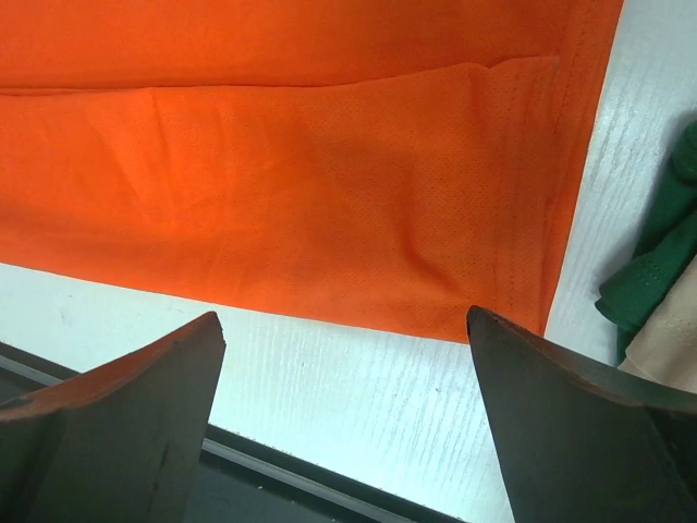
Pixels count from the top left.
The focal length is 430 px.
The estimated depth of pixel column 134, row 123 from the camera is 8.0 inches.
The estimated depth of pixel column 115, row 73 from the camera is 8.0 inches.
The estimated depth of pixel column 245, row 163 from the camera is 7.8 inches.
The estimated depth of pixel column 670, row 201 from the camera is 5.9 inches.
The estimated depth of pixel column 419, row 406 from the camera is 8.9 inches.
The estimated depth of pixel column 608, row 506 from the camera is 2.9 inches.
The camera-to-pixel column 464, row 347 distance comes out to 8.1 inches.
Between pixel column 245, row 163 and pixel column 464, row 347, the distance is 5.3 inches.
